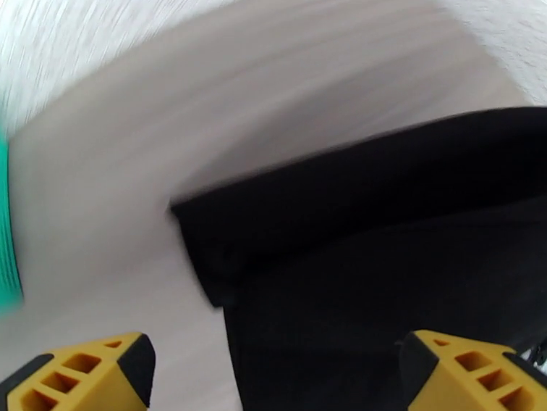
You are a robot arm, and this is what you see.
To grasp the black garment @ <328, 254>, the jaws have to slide right.
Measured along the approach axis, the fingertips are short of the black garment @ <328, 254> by 191 mm.
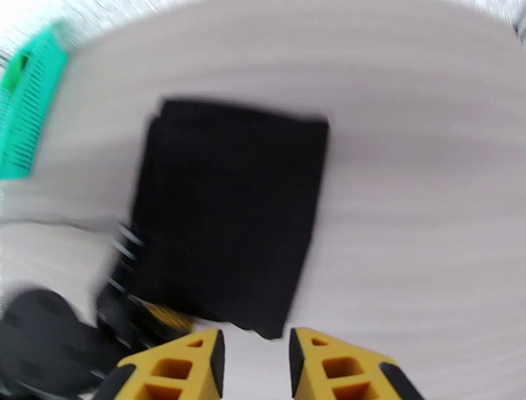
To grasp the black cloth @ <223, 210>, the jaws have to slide left.
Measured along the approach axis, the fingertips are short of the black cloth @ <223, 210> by 193 mm.
